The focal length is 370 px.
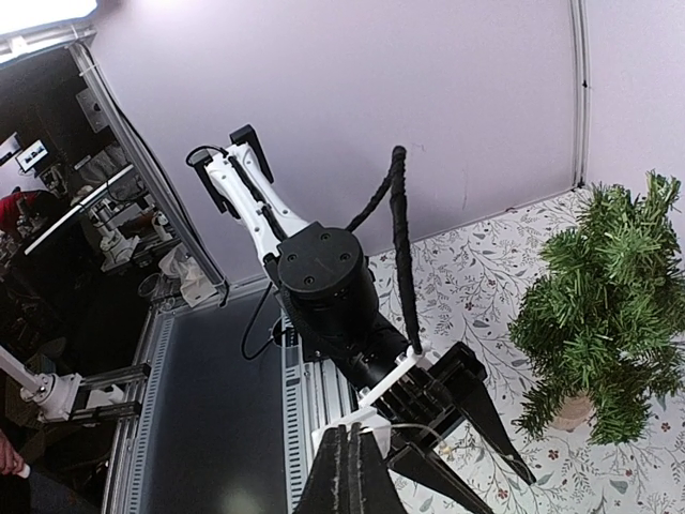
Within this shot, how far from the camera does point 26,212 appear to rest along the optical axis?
8.008 ft

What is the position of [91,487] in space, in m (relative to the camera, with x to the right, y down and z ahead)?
(-1.138, 1.048, 1.136)

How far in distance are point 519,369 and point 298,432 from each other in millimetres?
398

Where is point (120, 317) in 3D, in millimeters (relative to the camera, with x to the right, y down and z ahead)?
(-1745, 488, 2459)

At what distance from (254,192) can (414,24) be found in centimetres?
50.2

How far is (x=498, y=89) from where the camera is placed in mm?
708

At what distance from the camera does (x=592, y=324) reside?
27.5cm

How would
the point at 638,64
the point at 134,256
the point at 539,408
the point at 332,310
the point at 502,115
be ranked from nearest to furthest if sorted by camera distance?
the point at 332,310
the point at 539,408
the point at 638,64
the point at 502,115
the point at 134,256

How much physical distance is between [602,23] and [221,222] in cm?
99.4

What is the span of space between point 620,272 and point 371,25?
0.626 m

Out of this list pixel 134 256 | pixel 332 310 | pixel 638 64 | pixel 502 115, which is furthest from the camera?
pixel 134 256

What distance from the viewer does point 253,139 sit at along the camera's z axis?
434 millimetres

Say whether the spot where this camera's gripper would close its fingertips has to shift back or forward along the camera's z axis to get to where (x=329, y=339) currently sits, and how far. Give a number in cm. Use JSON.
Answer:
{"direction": "forward", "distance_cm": 16.6}

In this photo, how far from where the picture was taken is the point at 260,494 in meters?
0.514

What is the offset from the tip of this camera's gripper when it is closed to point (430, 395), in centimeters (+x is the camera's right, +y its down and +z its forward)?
(3.5, 0.6, 4.8)

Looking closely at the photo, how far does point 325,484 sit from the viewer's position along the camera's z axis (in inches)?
2.57

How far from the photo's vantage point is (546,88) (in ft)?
2.325

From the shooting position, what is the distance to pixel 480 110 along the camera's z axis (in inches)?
29.10

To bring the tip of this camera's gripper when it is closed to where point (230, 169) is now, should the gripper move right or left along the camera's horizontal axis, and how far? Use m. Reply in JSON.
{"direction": "left", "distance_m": 0.135}

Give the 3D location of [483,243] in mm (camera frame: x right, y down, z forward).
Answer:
(318, -26, 795)

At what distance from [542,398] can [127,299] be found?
3.022 meters

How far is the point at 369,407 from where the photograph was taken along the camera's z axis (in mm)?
148

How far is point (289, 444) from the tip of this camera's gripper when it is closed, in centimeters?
56.5

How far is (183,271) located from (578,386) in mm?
900

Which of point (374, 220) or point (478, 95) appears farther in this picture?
point (374, 220)

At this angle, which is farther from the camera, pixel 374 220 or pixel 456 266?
pixel 374 220

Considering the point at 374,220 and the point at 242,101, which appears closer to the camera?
the point at 242,101
